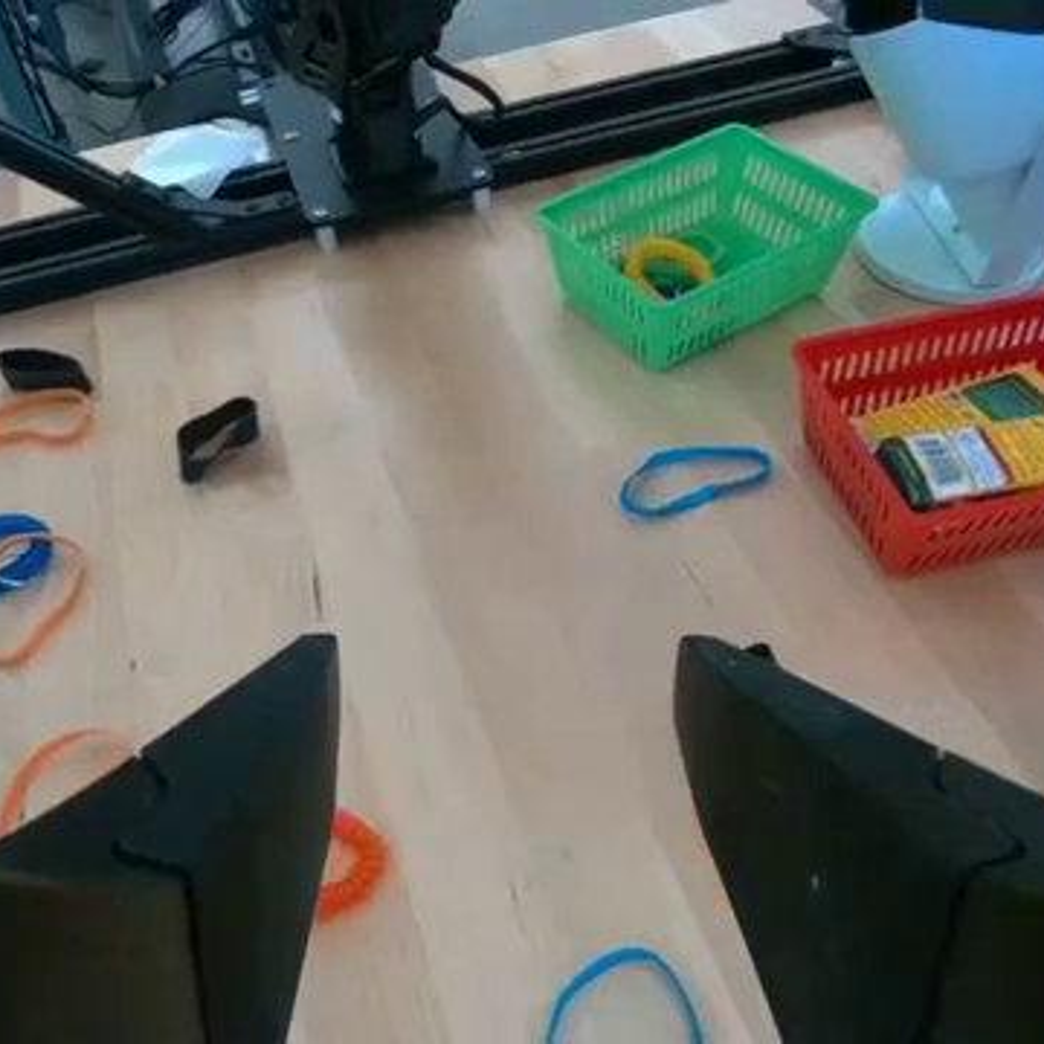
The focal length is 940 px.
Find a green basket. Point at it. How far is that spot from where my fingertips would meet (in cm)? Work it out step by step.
Where the fingertips would meet: at (522, 678), depth ≈ 10.9 cm
Green basket: at (729, 192), depth ≈ 57.8 cm
Forward = object depth − fingertip depth = 57.8 − 10.9 = 46.9 cm
Right of the fingertips ≈ 17.3 cm
Down from the fingertips ≈ -21.9 cm
Total distance = √(forward² + right² + down²) = √(46.9² + 17.3² + (-21.9)²) = 54.6 cm
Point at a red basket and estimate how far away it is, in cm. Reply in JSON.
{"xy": [883, 363], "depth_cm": 44.8}
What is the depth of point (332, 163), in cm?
63.3
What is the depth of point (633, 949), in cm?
32.7
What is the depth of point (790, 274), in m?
0.506
